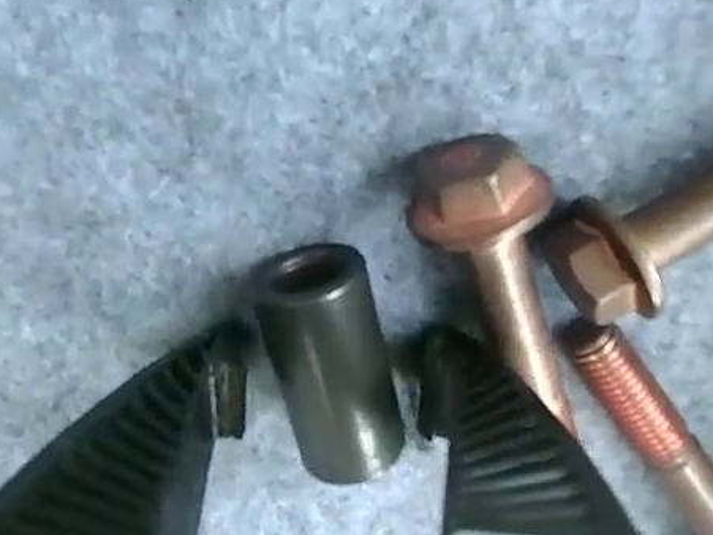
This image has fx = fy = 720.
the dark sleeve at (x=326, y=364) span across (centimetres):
2
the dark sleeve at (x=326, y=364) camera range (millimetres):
119
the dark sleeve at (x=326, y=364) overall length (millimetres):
42
